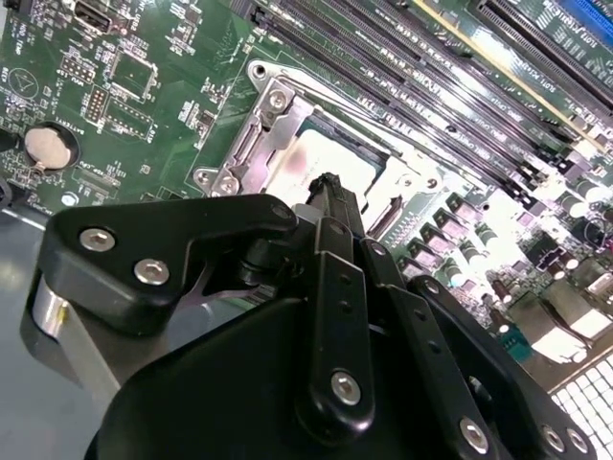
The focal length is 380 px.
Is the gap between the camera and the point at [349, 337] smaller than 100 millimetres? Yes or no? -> yes
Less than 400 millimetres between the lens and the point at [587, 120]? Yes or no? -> yes
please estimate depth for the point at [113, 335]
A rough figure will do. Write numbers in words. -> seventy-one millimetres
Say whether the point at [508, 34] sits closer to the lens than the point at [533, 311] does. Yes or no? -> yes
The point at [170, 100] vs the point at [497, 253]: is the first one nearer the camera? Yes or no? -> yes
